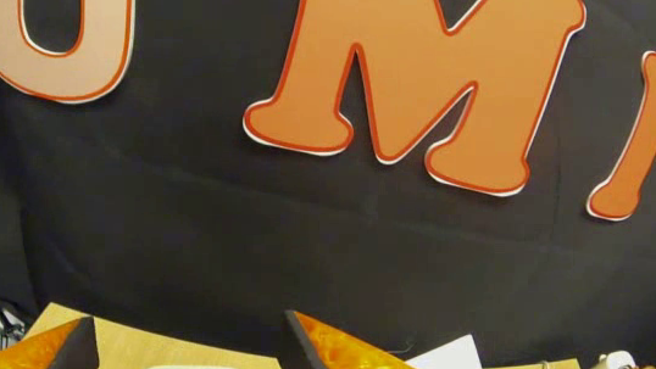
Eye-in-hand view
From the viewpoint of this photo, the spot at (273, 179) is 42.3 centimetres away.
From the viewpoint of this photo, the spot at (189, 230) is 46.2 centimetres away.
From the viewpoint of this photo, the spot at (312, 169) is 41.9 centimetres away.
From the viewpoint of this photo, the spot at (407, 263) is 49.8 centimetres away.
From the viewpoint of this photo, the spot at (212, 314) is 54.8 centimetres away.
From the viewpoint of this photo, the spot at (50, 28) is 31.7 centimetres away.
